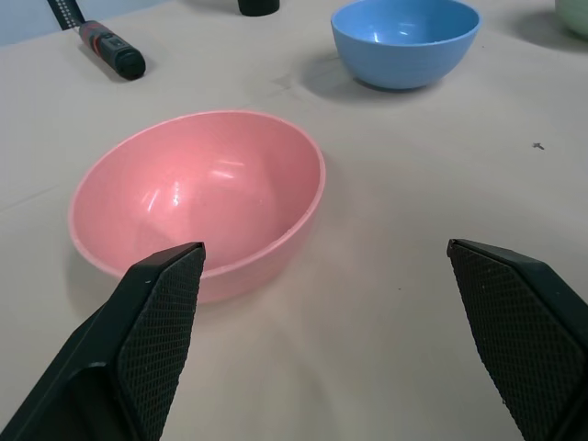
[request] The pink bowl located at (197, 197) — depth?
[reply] 254 millimetres
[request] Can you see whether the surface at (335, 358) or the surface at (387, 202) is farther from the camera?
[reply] the surface at (387, 202)
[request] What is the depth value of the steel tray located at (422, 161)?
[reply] can't see any steel tray
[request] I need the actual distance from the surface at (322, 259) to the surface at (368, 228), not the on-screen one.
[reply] 38 millimetres
